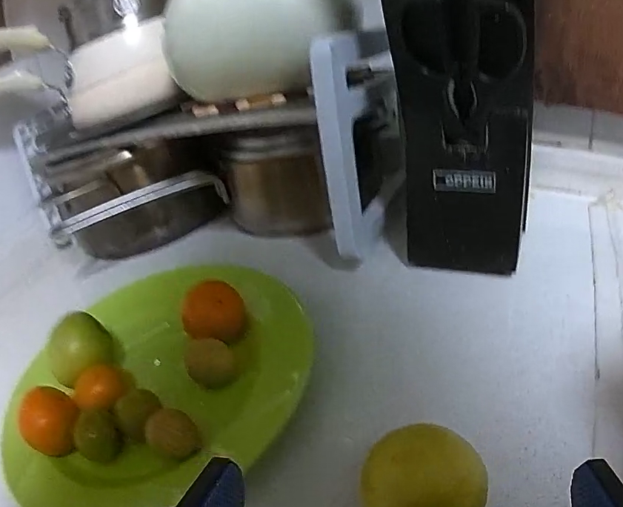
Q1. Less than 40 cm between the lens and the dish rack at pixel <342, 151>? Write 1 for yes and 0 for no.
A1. 1

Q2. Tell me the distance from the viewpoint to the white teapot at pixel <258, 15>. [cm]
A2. ~27.5 cm

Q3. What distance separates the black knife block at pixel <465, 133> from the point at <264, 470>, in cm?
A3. ~23.1 cm

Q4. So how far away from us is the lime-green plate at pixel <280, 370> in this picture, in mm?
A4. ~241 mm

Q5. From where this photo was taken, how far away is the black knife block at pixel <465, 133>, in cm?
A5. ~27.5 cm

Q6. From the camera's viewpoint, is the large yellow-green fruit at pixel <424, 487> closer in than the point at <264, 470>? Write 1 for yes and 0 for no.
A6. 1

